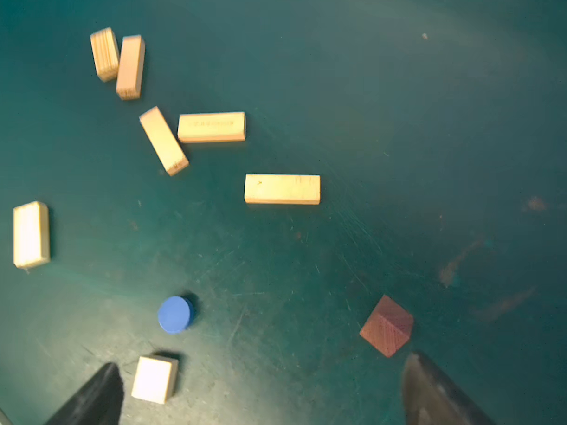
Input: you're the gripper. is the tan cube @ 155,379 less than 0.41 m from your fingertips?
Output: Yes.
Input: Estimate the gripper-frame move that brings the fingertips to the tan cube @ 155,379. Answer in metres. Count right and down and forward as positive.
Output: -0.077, 0.161, 0.112
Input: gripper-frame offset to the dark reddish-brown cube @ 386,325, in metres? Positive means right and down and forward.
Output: 0.118, 0.117, 0.125
